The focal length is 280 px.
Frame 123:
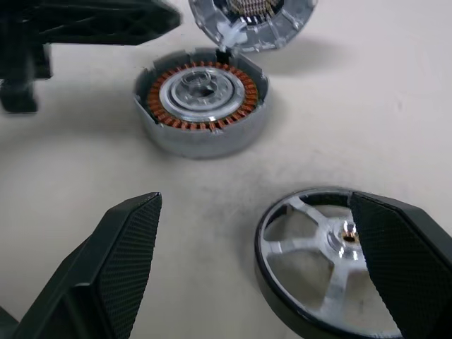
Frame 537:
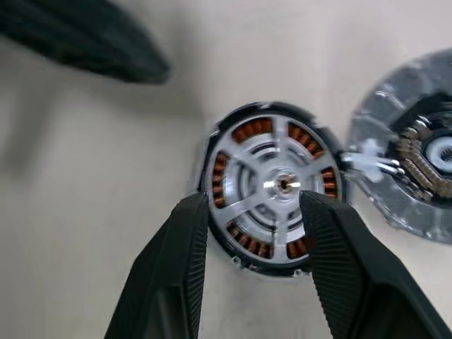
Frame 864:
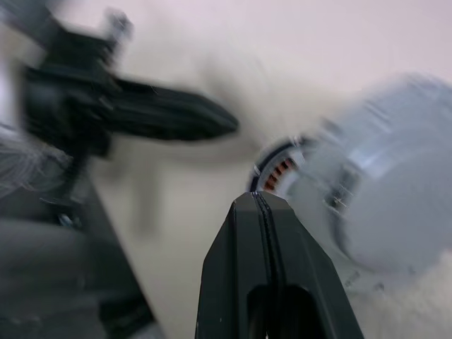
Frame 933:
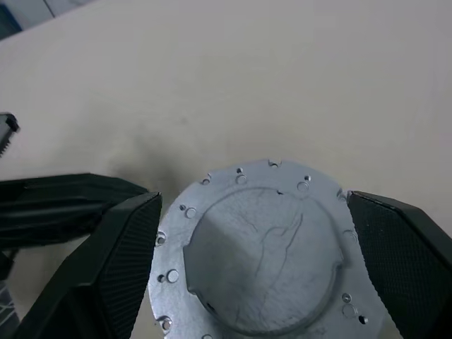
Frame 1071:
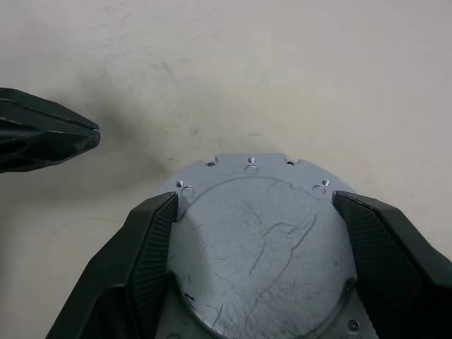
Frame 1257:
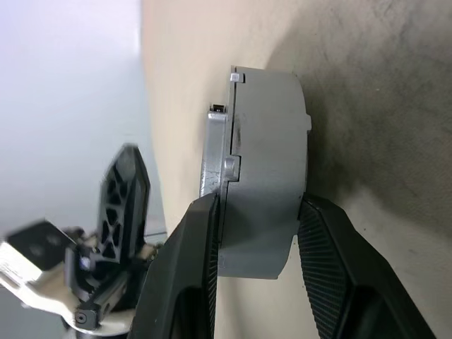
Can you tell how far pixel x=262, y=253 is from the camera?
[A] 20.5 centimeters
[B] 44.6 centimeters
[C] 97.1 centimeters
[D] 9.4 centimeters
[D] 9.4 centimeters
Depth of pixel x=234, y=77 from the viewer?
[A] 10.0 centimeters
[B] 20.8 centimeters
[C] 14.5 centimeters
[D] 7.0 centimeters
[A] 10.0 centimeters
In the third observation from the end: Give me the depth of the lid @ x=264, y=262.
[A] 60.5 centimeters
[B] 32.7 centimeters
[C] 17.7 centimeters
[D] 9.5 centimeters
[D] 9.5 centimeters
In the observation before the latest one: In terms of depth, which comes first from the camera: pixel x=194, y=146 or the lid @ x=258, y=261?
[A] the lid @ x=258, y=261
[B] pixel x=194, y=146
[A] the lid @ x=258, y=261
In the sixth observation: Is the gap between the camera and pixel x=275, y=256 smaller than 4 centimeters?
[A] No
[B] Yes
[A] No
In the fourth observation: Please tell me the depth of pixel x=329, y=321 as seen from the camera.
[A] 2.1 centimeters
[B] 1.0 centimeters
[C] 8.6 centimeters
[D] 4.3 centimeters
[C] 8.6 centimeters
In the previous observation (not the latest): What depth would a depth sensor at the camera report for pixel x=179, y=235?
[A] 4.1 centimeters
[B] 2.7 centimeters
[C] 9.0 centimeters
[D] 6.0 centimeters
[C] 9.0 centimeters
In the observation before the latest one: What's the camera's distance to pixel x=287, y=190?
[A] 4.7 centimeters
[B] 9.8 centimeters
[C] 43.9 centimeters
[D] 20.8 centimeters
[B] 9.8 centimeters
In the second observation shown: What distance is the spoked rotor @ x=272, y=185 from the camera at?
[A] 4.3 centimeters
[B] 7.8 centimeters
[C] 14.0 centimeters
[C] 14.0 centimeters
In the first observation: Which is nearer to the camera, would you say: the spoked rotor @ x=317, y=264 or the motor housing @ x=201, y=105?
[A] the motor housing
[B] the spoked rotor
[B] the spoked rotor
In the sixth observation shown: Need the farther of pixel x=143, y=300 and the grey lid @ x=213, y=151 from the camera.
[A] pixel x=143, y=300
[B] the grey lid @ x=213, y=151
[B] the grey lid @ x=213, y=151
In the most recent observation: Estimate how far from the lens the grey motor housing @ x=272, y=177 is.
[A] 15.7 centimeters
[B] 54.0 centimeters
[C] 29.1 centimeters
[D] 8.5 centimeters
[D] 8.5 centimeters
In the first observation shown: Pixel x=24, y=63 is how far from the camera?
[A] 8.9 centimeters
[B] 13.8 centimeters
[B] 13.8 centimeters
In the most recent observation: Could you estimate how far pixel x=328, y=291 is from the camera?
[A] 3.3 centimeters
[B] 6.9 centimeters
[B] 6.9 centimeters
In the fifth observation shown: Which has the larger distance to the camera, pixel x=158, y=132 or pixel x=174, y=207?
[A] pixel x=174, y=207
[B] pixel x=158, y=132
[B] pixel x=158, y=132
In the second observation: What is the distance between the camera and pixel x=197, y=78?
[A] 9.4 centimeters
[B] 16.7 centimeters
[B] 16.7 centimeters
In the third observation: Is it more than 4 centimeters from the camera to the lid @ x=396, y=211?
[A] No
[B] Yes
[B] Yes
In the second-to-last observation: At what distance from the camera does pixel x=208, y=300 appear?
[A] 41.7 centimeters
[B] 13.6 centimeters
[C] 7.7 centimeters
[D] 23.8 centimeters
[C] 7.7 centimeters
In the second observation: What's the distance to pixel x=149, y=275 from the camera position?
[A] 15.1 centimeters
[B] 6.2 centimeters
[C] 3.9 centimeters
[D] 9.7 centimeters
[B] 6.2 centimeters
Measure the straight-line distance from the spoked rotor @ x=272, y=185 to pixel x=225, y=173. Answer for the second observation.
2.4 centimeters
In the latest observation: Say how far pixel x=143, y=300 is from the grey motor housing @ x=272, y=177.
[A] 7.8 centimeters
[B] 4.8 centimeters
[B] 4.8 centimeters
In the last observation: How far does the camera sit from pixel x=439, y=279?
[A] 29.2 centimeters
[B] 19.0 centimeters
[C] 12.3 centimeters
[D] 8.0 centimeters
[D] 8.0 centimeters
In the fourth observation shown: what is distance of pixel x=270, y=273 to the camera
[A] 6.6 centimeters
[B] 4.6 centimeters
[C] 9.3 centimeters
[C] 9.3 centimeters
